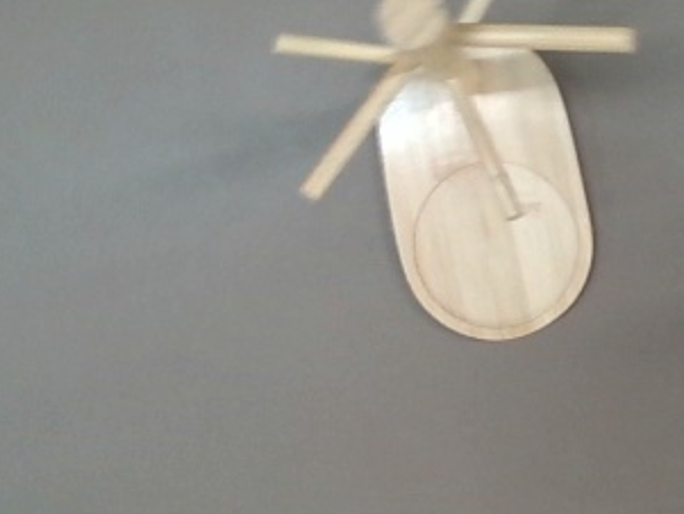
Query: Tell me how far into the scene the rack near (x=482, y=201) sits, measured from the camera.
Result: Approximately 24.4 in.
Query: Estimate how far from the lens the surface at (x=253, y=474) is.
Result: Approximately 27.0 in.
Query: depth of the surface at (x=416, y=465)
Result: Approximately 26.0 in.
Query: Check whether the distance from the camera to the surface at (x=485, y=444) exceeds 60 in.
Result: No.
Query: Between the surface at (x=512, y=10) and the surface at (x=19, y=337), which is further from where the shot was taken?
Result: The surface at (x=19, y=337).
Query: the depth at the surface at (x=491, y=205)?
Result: Approximately 24.4 in.
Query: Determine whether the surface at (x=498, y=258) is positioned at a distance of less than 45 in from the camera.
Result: Yes.
